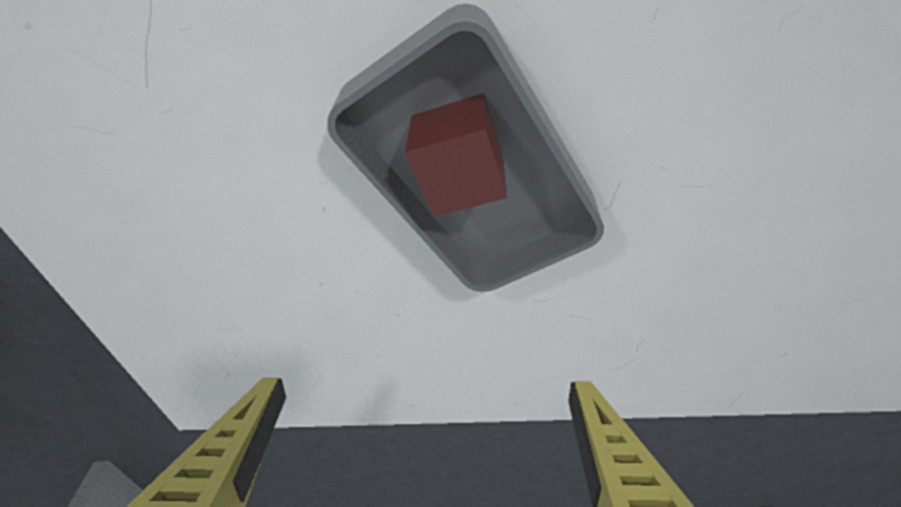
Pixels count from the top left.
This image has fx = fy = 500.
Question: How far do the fingertips need to slide left or right to match up with the tray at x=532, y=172? (in cm)
Answer: right by 4.1 cm

Question: Relative to my fingertips, how far to the side is the block? (in cm)
Answer: right by 0.6 cm

Question: How far is the block displaced vertically from the end effector's aim, in the end effector frame? (in cm)
Answer: up by 3.2 cm

Question: From the tips of the fingers, how far is it to the spot at x=610, y=317? (in cm)
Answer: 19.5 cm

Question: Measure how far the spot at x=614, y=334 is from the gripper's fingertips. (in cm)
Answer: 20.7 cm

Question: Looking down from my wrist, is the spot at x=178, y=71 off to my left? Answer yes or no.
Answer: yes

Question: In the gripper's frame of reference, is the spot at x=178, y=71 up or down from the jaws' axis, and how much? (in cm)
Answer: up by 5.6 cm

Question: How far is the tray in front of your fingers, counting only the gripper's forward direction? (in cm)
Answer: 12.3 cm

